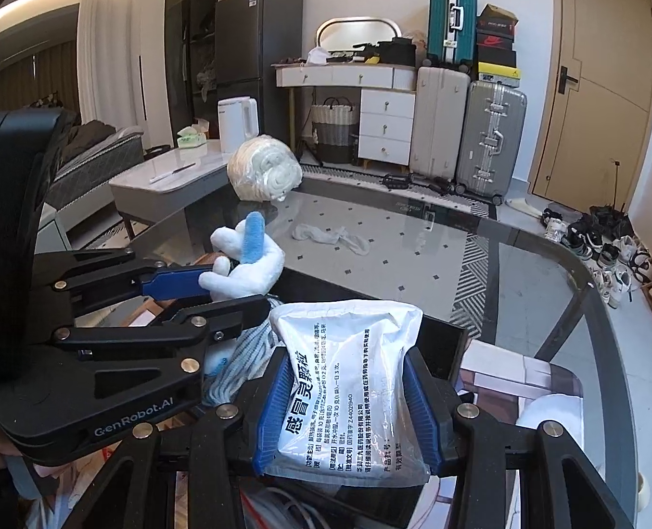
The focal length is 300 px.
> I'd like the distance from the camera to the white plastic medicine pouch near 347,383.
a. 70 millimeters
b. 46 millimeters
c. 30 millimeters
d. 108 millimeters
d
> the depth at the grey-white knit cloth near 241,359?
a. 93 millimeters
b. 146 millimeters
b
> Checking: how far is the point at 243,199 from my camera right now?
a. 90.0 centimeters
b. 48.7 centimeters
b
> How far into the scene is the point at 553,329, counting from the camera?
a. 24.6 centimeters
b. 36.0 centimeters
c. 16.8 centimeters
a
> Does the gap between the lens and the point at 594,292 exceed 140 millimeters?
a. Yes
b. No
a
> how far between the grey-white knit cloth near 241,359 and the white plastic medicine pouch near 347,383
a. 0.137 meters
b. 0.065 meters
b
